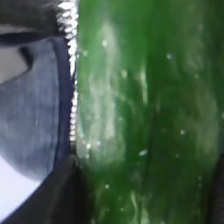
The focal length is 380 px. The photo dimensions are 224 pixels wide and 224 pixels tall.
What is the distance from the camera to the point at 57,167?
10.7 centimetres

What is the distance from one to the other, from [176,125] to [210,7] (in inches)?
1.16

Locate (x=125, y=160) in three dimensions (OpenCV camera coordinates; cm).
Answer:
(0.4, 1.2, 9.6)

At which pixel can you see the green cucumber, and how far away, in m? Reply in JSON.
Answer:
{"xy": [151, 81], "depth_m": 0.090}

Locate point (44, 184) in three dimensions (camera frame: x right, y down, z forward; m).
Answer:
(-0.017, 0.018, 0.099)

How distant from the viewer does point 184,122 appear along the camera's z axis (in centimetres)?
9.4

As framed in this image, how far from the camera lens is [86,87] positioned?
9.7cm

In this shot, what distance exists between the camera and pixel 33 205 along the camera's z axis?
3.51 inches

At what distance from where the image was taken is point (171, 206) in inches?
3.91

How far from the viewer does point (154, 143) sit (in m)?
0.094

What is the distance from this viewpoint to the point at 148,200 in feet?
0.320

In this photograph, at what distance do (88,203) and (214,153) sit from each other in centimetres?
3.6

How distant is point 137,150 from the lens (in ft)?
0.310

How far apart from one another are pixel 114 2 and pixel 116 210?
0.169ft
